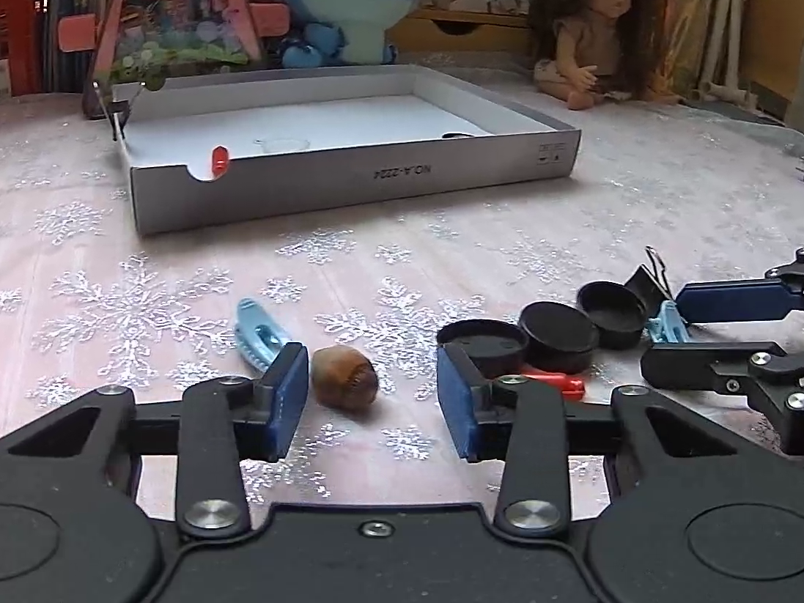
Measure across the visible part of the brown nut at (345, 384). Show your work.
True size ≈ 2.1 cm
Edges: (345, 345), (345, 410)
Apparent size = 410 − 345 = 65 px
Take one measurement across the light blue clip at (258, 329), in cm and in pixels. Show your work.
True size ≈ 1.7 cm
Edges: (237, 350), (271, 317)
Apparent size = √((271 − 237)² + (350 − 317)²) = 47 px
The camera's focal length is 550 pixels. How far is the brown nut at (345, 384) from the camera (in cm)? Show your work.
Distance from the camera = focal length × true size / apparent size = 550 × 2.1 / 65 = 17.8 cm
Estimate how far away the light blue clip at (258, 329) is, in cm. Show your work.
Distance from the camera = focal length × true size / apparent size = 550 × 1.7 / 47 = 19.9 cm
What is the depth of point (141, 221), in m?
0.251
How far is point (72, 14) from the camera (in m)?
0.490
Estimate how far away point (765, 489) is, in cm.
5.4
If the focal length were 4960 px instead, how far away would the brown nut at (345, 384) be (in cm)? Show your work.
Distance from the camera = focal length × true size / apparent size = 4960 × 2.1 / 65 = 160.2 cm
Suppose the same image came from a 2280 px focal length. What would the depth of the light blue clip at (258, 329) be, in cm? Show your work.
Distance from the camera = focal length × true size / apparent size = 2280 × 1.7 / 47 = 82.5 cm
